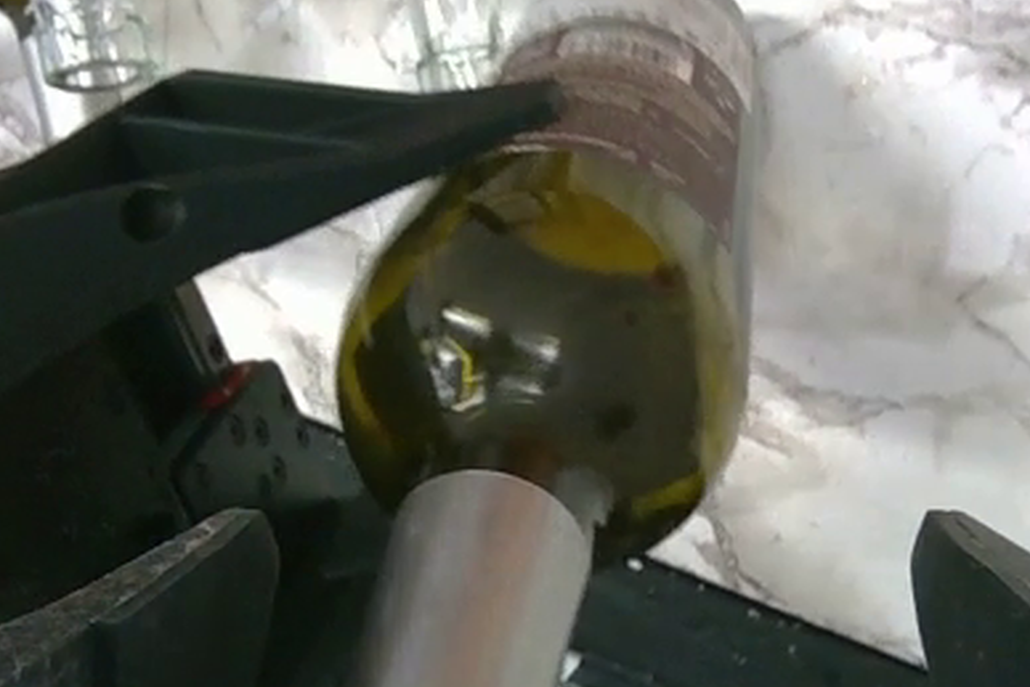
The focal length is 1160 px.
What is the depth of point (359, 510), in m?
0.266
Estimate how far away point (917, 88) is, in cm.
35.8
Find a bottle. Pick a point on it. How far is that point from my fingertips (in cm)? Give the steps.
Where the fingertips would meet: pixel (597, 535), depth ≈ 14.9 cm
Bottle: pixel (542, 367), depth ≈ 17.6 cm
Ahead = object depth - fingertip depth = 17.6 - 14.9 = 2.7 cm
Right of the fingertips ≈ -0.9 cm
Down from the fingertips ≈ -2.2 cm
Straight-line distance = √(ahead² + right² + down²) = √(2.7² + (-0.9)² + (-2.2)²) = 3.6 cm
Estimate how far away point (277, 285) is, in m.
0.475
